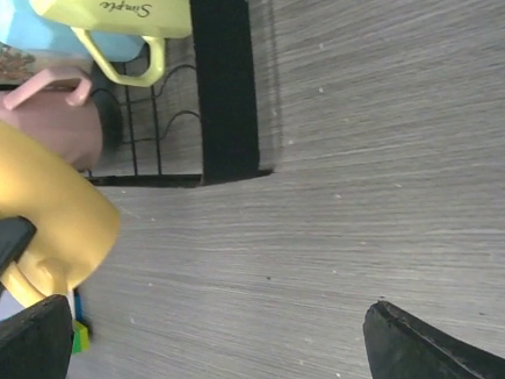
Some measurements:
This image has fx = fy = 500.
relative to the pink mug at (53, 114), is the light blue cup at (16, 24) down or up in the photo
Up
Quick check: is the gripper on the right side of the pink mug at (53, 114)?
Yes
Which way should the gripper move sideways to get away from the light blue cup at (16, 24), left or right?
Right
